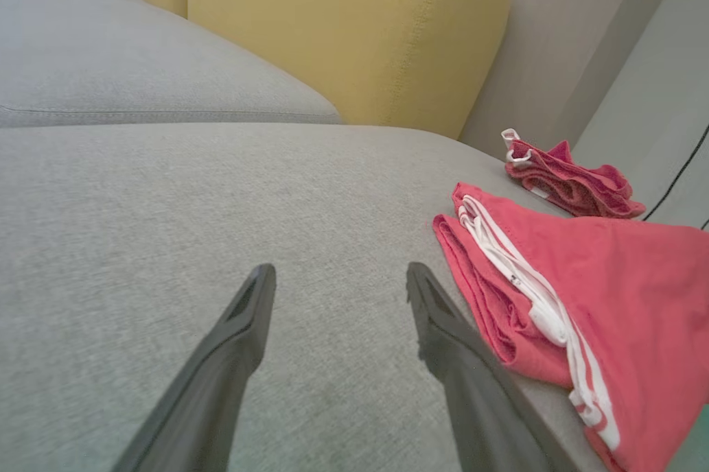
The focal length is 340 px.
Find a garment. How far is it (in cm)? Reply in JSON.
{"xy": [590, 193], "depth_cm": 34.9}
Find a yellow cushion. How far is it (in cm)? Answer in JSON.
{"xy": [389, 45], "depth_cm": 62.3}
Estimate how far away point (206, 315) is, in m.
0.135
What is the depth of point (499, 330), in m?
0.173
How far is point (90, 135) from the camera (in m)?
0.235
